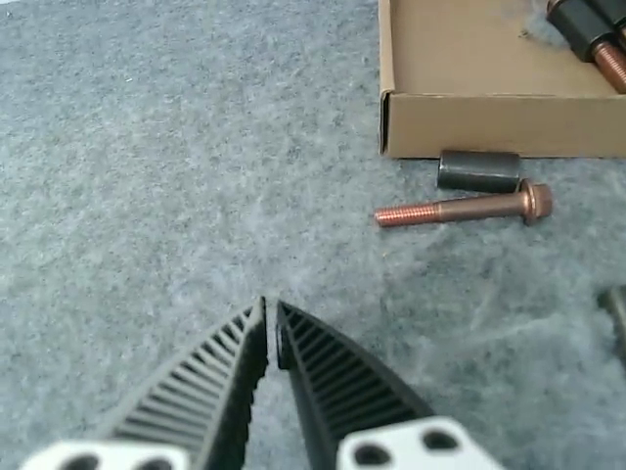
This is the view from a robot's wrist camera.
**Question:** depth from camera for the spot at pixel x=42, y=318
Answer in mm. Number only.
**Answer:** 204

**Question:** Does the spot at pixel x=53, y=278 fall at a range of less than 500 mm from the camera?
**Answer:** Yep.

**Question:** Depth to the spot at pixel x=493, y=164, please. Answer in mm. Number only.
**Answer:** 199

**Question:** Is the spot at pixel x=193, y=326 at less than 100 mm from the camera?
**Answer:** Nope.

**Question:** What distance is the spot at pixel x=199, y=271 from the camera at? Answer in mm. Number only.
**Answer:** 203

